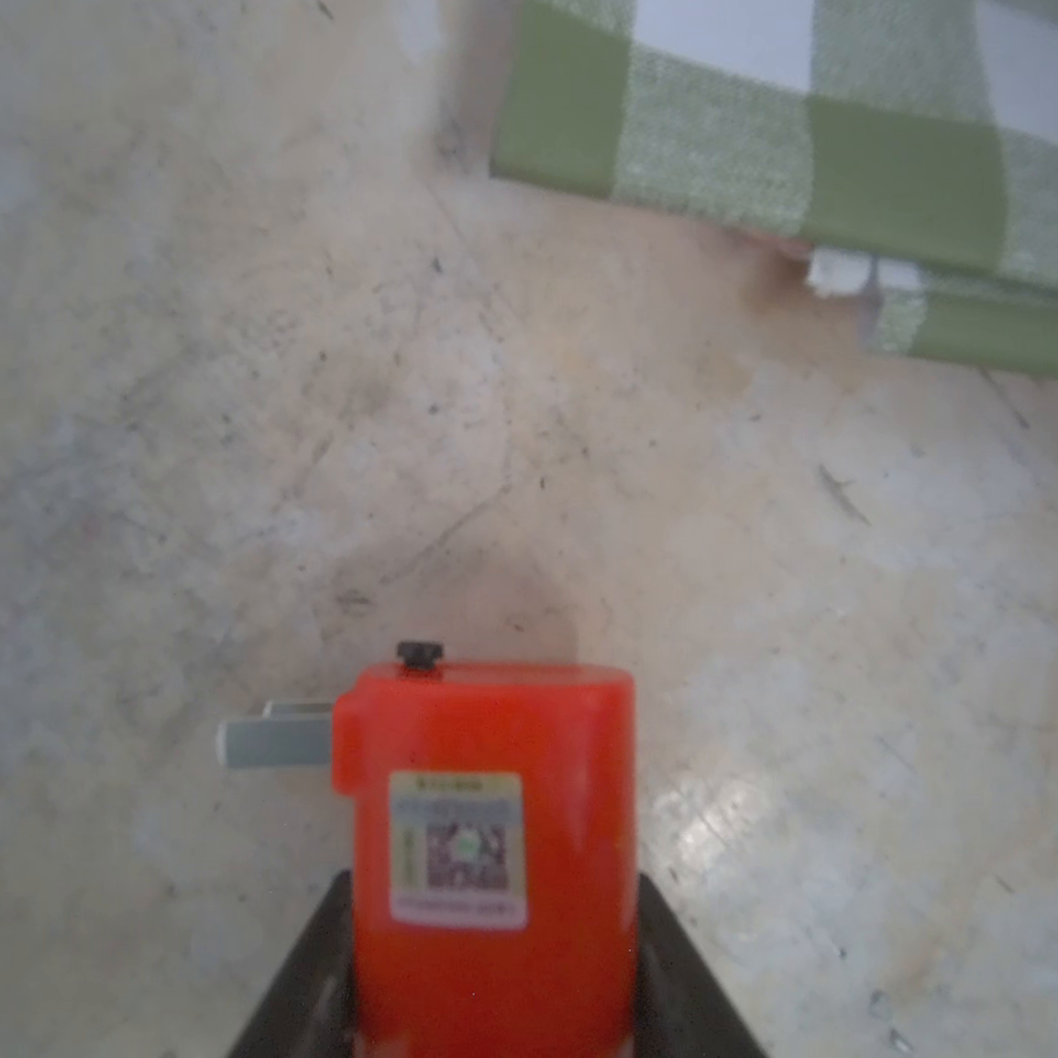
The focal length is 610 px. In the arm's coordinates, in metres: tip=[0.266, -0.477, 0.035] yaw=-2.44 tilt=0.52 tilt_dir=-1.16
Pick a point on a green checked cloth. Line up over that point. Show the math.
Green checked cloth: at (987, 124)
Where the gripper would land: (475, 889)
Offset right in the image ~ 0.081 m
Offset up in the image ~ 0.113 m
Image right, in the arm's axes = (cos(yaw), sin(yaw)) = (cos(-2.44), sin(-2.44)) = (-0.764, -0.645)
Image up, in the arm's axes = (-sin(yaw), cos(yaw)) = (0.645, -0.764)
Move = offset right * image right + offset up * image up = 0.081 * (-0.764, -0.645) + 0.113 * (0.645, -0.764) = (0.011, -0.139) m
Goal = tip + move = (0.266, -0.477) + (0.011, -0.139) = (0.277, -0.616) m
Length of the move = sqrt(0.011**2 + (-0.139)**2) = 0.139 m
Lined up before the move (within 0.02 m)? 0.139 >= 0.02, so no
